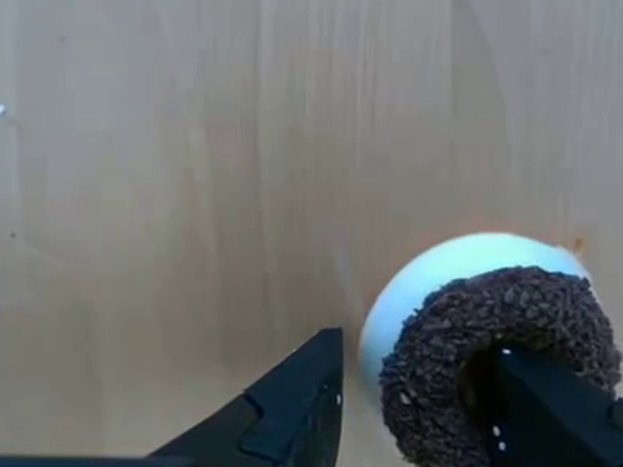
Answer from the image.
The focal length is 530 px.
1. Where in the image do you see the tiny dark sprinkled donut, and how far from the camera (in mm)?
column 428, row 369, 89 mm
